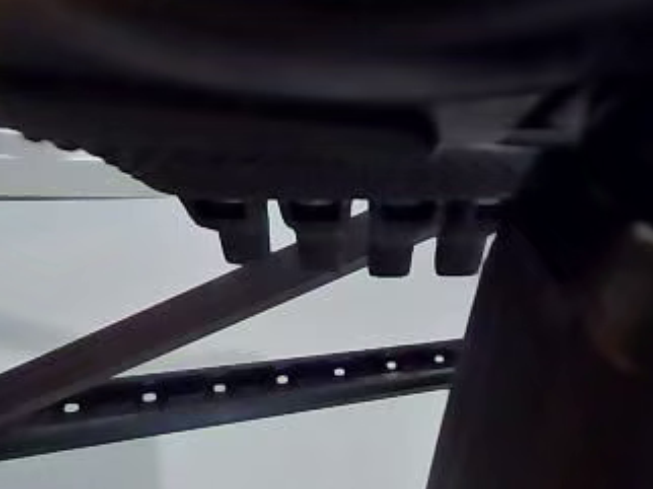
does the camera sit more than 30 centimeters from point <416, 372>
Yes.
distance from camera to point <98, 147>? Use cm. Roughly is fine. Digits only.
7
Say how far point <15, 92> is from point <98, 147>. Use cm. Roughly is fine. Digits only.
1
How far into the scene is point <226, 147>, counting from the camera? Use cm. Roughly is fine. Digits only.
6
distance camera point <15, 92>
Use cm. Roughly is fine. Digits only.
6
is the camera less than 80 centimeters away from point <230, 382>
Yes.
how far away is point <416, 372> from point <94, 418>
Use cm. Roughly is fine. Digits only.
32
